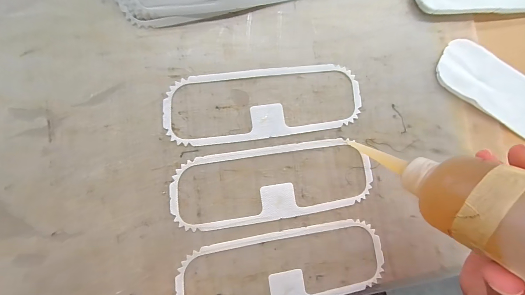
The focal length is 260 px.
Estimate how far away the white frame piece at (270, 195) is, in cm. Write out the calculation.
Edge pixels: (169, 200), (372, 170)
Actual span ≈ 19.5 cm
Span in pixels = √((372 − 169)² + (200 − 170)²) = 205 px
Depth = focal length × actual span / span in pixels = 260 × 19.5 / 205 = 24.7 cm
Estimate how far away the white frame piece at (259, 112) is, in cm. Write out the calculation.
Edge pixels: (162, 114), (360, 95)
Actual span ≈ 19.4 cm
Span in pixels = √((360 − 162)² + (114 − 95)²) = 199 px
Depth = focal length × actual span / span in pixels = 260 × 19.4 / 199 = 25.3 cm
